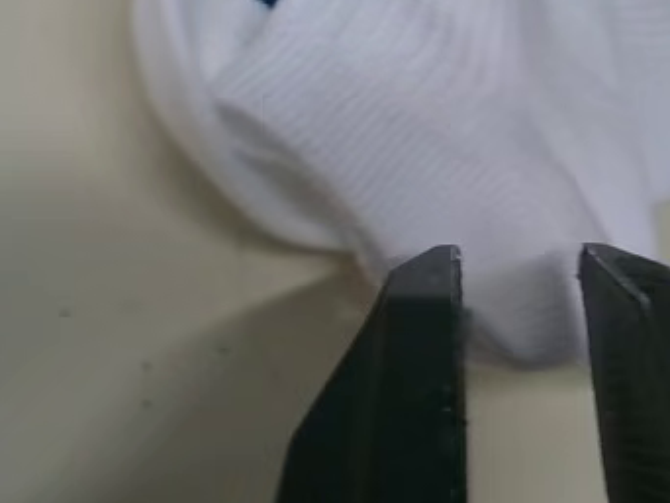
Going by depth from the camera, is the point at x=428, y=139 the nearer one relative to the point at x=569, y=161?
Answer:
yes
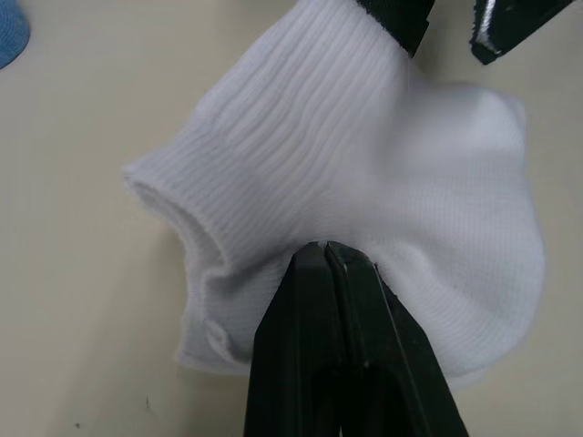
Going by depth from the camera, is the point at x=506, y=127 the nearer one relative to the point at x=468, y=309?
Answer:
no
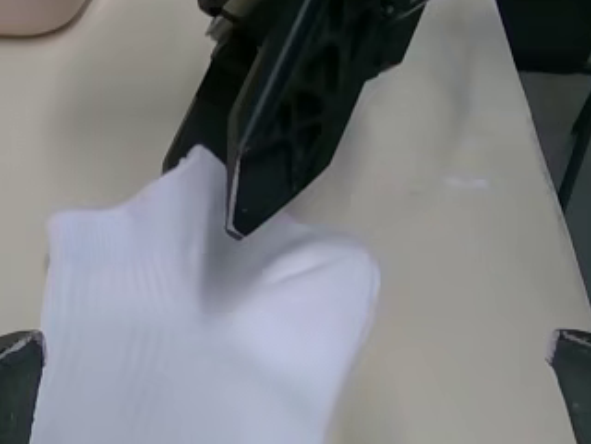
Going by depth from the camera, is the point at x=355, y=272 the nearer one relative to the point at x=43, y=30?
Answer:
yes
